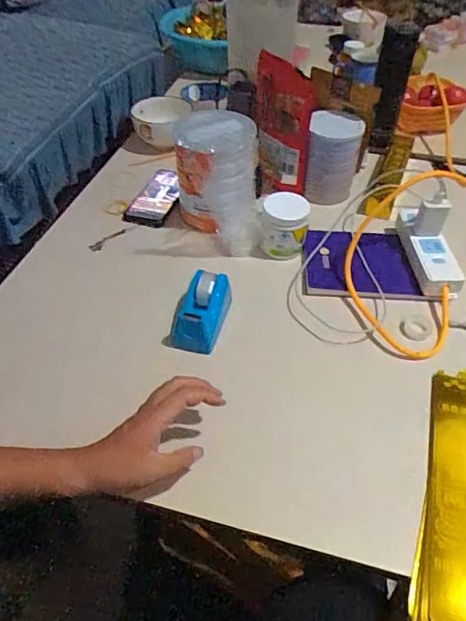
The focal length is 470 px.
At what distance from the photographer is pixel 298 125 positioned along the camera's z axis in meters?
0.816

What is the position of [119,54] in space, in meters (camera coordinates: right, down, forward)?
(-0.393, -0.883, 1.626)

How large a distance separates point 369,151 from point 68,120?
0.944 m

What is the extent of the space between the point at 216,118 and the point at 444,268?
0.427 m

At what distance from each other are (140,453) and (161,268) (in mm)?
370

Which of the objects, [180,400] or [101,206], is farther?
[101,206]

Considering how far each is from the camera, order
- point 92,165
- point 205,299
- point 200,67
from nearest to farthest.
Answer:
point 205,299 < point 200,67 < point 92,165

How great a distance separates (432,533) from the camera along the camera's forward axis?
475 mm

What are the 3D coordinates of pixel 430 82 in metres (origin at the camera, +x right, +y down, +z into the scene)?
(0.455, -0.525, 1.089)

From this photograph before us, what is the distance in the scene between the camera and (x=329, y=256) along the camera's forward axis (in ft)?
2.478

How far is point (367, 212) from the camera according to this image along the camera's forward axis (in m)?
0.858

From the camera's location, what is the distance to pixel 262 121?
839 millimetres

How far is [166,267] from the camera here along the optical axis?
76.9 centimetres

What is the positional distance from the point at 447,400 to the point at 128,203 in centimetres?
61.9

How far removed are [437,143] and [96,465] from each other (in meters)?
1.007

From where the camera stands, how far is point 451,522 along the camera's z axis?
481mm

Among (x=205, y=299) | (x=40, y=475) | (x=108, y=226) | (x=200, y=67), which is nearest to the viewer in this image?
(x=40, y=475)

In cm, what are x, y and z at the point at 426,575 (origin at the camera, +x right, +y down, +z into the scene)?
(18.3, 25.0, 44.7)

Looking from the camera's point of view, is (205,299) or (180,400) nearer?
(180,400)

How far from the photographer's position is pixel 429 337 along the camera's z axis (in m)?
0.651

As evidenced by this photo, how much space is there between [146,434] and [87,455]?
61 mm

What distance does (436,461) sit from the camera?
52.7 cm
